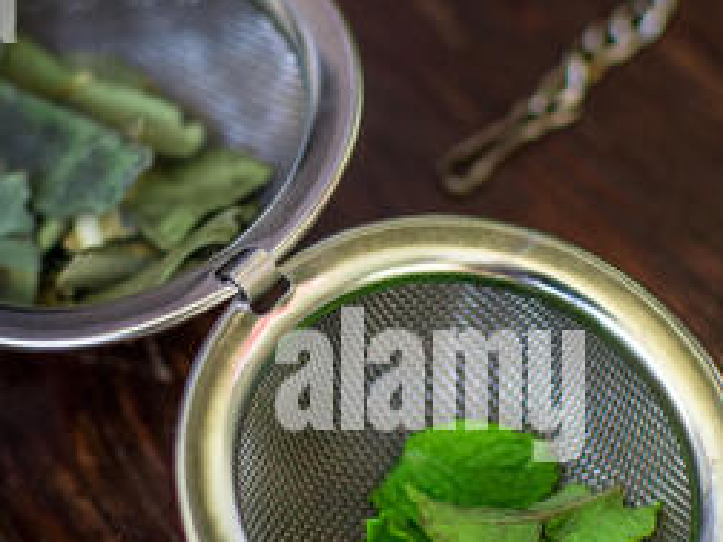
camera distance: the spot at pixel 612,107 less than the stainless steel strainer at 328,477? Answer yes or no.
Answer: no
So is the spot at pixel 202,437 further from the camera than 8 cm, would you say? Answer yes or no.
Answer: yes
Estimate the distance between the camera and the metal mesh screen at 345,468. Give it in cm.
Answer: 17.1 cm
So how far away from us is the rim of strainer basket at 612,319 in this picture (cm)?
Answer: 16.7 cm
